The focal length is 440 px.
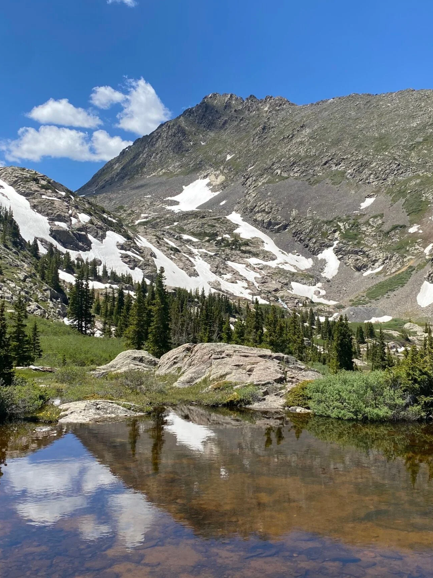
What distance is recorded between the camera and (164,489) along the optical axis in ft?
49.7

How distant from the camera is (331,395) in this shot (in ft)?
107

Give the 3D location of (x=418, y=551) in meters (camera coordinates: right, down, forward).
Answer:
(4.84, 6.31, 10.43)

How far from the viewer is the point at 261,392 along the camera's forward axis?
36.6m

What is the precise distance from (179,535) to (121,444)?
11.4m

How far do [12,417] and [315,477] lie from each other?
20270mm

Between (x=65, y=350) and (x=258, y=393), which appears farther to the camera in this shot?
(x=65, y=350)

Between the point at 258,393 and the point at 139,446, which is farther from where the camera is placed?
the point at 258,393

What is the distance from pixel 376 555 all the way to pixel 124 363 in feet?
136

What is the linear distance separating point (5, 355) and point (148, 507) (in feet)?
81.3

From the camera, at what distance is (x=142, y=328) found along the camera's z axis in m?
70.9

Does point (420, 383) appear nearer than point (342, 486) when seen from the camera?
No

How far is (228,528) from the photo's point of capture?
12.0 meters

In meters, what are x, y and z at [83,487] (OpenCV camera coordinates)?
(-4.52, 6.79, 15.34)

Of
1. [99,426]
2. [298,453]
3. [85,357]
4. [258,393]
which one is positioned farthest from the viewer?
[85,357]

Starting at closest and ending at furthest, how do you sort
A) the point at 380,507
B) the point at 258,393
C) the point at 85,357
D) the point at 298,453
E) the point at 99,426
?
the point at 380,507 → the point at 298,453 → the point at 99,426 → the point at 258,393 → the point at 85,357

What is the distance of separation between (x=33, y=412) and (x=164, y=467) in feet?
50.4

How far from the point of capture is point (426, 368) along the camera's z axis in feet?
99.1

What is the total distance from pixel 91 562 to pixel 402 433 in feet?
70.7

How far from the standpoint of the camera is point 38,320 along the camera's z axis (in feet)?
245

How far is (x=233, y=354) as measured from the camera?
142ft

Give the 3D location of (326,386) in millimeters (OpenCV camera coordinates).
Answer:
(8502, 7585, 33804)

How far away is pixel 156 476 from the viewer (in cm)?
1659
